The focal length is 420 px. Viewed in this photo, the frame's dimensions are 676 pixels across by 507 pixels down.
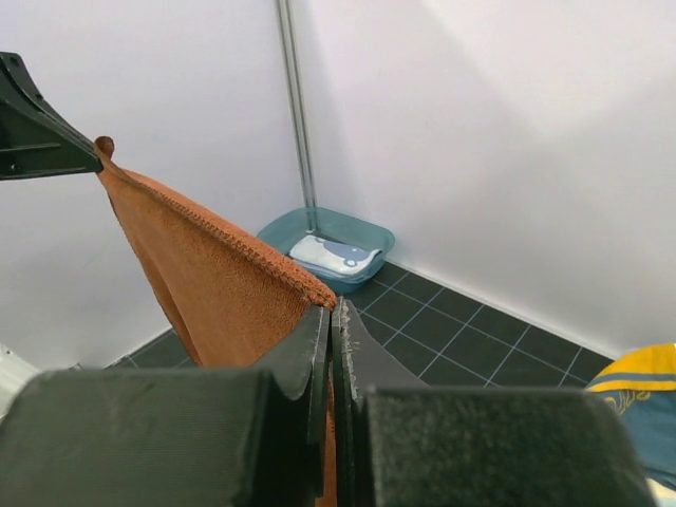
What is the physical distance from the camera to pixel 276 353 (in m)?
0.09

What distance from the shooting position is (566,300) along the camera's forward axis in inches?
32.83

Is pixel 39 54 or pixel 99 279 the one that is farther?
pixel 99 279

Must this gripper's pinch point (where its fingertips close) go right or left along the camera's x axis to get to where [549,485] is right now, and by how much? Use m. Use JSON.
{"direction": "right", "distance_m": 0.018}

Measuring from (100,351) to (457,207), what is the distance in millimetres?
877

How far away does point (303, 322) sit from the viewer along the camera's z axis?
0.11 m

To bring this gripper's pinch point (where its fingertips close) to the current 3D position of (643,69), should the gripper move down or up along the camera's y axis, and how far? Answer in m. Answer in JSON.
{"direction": "up", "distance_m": 0.280}

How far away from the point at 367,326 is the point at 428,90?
820mm

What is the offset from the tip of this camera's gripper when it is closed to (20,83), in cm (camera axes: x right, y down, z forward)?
(-26.8, -16.1, 19.8)

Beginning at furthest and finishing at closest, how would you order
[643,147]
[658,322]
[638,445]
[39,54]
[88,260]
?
[88,260] → [658,322] → [39,54] → [643,147] → [638,445]

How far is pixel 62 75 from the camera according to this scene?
716mm

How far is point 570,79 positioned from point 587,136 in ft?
0.31

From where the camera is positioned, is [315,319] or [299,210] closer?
[315,319]

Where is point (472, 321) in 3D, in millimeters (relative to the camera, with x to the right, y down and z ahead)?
(295, 152, 917)

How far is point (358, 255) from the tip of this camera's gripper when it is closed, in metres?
0.96

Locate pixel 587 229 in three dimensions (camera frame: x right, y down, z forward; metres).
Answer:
(0.447, -0.042, 0.739)

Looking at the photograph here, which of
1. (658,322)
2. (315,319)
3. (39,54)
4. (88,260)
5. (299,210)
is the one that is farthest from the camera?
(299,210)

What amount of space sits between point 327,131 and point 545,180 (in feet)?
1.82

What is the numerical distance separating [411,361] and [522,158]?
774 millimetres

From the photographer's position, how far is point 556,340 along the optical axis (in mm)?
854

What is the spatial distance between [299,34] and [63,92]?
530 mm

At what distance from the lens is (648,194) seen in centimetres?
64.9

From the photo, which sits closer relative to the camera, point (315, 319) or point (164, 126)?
point (315, 319)

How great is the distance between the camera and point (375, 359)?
0.09 m

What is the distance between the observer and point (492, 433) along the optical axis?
0.03 m

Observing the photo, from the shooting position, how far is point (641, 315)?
0.74 metres

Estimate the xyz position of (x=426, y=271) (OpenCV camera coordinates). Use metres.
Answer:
(0.222, 0.048, 1.065)
